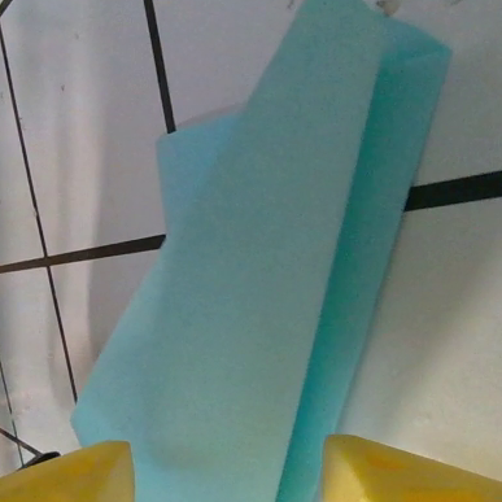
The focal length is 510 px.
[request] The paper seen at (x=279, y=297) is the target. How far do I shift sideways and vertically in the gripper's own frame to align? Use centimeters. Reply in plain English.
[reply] The in-plane displacement from the gripper axis to the paper seen at (x=279, y=297) amounts to 1.1 cm right and 2.2 cm up.
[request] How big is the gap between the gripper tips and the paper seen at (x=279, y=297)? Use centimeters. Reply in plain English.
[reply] The gap from the gripper tips to the paper seen at (x=279, y=297) is around 3.4 cm.
